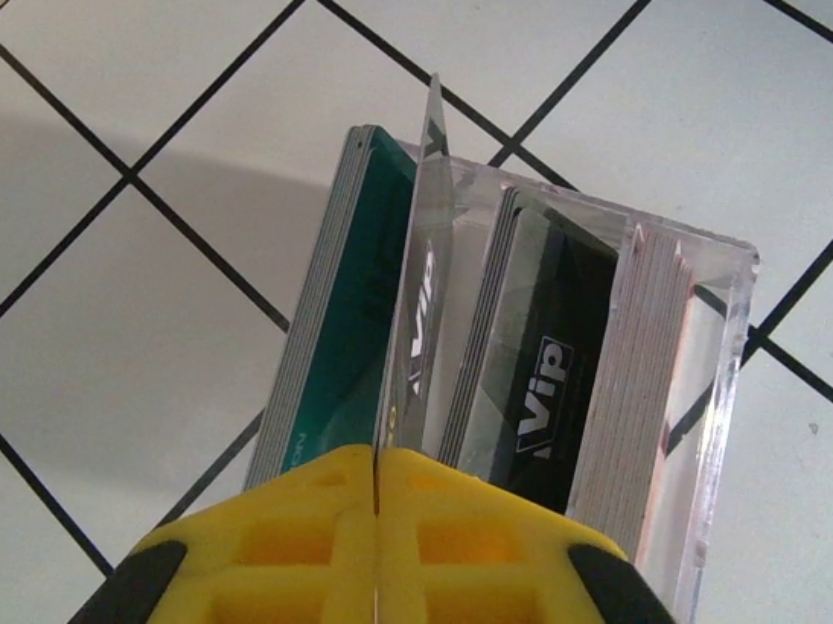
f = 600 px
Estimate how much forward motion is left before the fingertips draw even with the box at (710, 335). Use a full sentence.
Looking down the gripper's axis, the fingertips are behind the box at (710, 335) by 3.6 inches.
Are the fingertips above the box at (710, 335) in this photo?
No.
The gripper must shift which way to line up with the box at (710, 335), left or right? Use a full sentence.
With the gripper as reference, the box at (710, 335) sits to the right.
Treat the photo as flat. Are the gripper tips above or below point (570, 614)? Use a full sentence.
In the photo, the gripper tips are above point (570, 614).
